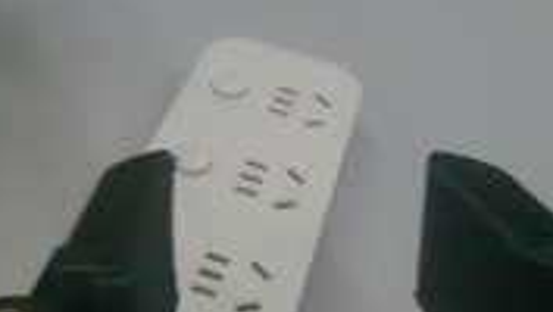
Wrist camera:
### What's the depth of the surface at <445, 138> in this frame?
Approx. 31.7 cm

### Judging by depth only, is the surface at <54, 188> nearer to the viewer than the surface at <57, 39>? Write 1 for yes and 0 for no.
1

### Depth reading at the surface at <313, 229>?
Approx. 22.9 cm

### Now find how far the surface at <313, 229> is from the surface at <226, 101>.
Approx. 6.7 cm

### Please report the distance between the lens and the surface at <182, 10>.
Approx. 35.3 cm

